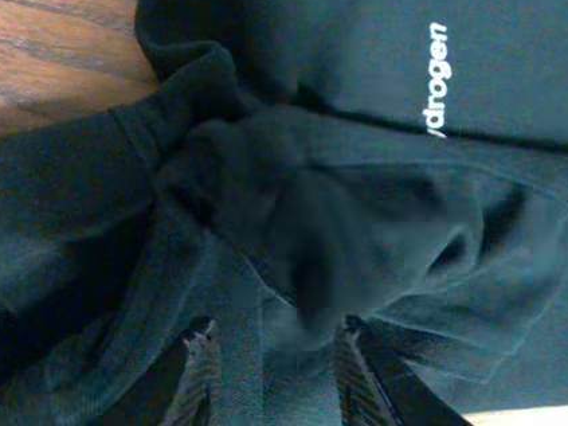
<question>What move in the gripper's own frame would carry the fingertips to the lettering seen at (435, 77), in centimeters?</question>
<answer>Right: 7 centimeters, then up: 3 centimeters, then forward: 12 centimeters</answer>
